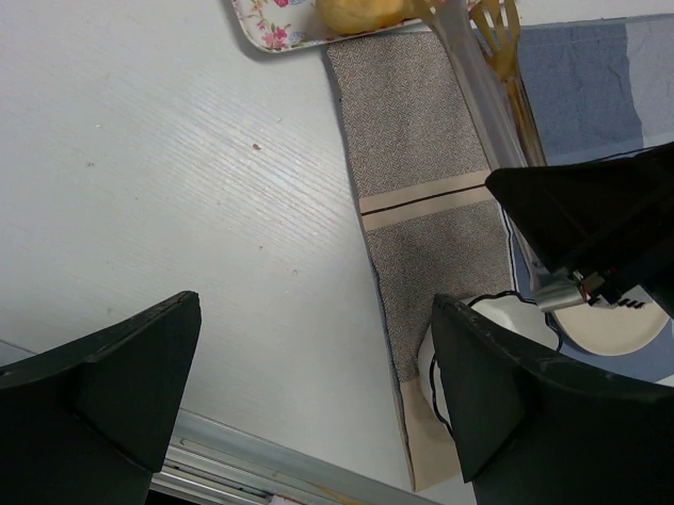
closer to viewer the point at (128, 245) vs the point at (579, 275) - The point at (579, 275)
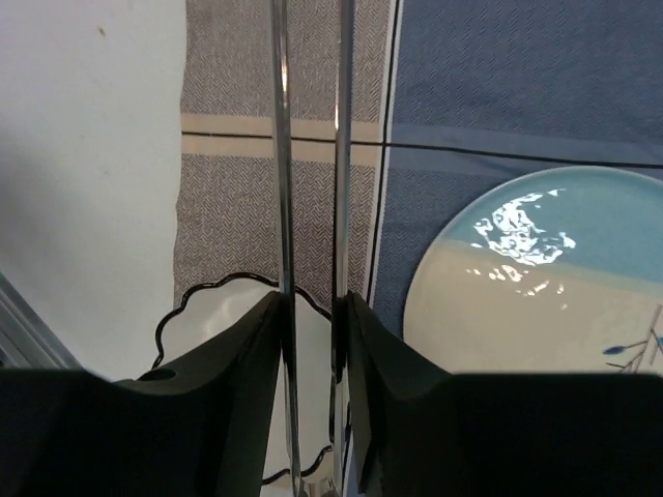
closer to viewer the point at (591, 129) vs the point at (94, 148) - The point at (591, 129)
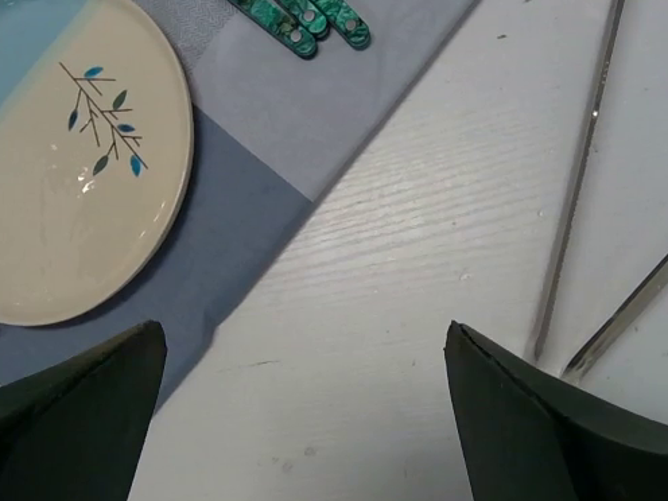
closer to viewer the point at (163, 105) vs the point at (602, 274) - The point at (602, 274)
